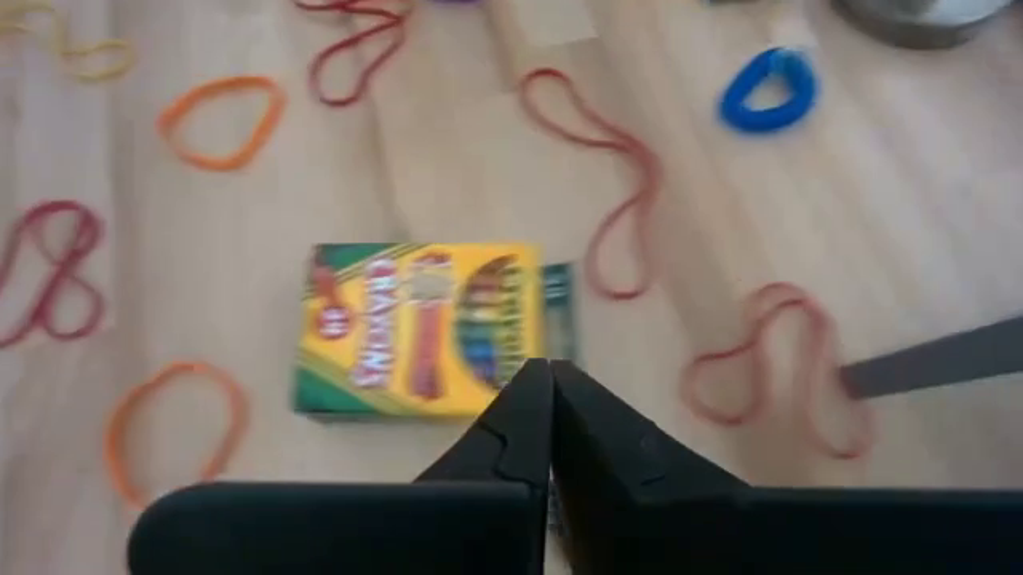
### Judging by the image, how wide do you think the yellow-and-green crayon box at pixel (x=421, y=310) is?
A) 9.6 cm B) 18.1 cm
A)

### From the camera, how far is the yellow-and-green crayon box at pixel (x=421, y=310)?
A) 2.9 cm B) 5.7 cm C) 21.0 cm D) 10.9 cm
C)

